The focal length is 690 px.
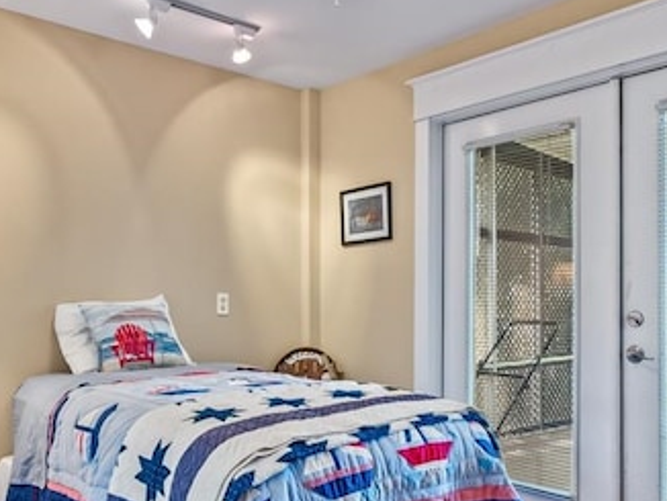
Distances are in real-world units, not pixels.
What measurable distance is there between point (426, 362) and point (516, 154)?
107cm

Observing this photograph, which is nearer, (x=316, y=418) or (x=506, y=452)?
(x=316, y=418)

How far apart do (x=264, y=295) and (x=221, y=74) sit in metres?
1.22

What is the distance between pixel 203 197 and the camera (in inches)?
142

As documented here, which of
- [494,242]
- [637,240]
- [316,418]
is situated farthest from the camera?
[494,242]

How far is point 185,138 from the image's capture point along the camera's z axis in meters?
3.57

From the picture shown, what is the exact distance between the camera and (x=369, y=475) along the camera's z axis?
1.76 metres

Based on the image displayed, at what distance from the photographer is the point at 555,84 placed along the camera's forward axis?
296 cm

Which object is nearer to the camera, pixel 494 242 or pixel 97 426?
pixel 97 426

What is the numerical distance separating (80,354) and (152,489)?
1296 millimetres

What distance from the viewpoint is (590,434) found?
2811 millimetres

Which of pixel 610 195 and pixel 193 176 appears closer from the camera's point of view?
pixel 610 195

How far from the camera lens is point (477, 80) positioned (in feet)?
10.6

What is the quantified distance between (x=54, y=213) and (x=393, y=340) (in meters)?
1.77

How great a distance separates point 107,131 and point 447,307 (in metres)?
1.84

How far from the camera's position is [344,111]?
398 centimetres

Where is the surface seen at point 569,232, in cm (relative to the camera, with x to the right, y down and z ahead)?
(100, -7, 295)

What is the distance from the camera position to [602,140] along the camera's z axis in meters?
2.85

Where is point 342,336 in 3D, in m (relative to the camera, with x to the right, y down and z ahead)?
(0.05, 0.49, 3.89)

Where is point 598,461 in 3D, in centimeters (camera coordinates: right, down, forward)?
(107, 86, 278)

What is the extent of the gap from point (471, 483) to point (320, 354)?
1.91 m

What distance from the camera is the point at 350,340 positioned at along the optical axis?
3.84m

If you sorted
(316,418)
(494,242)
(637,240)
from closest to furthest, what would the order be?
(316,418) → (637,240) → (494,242)
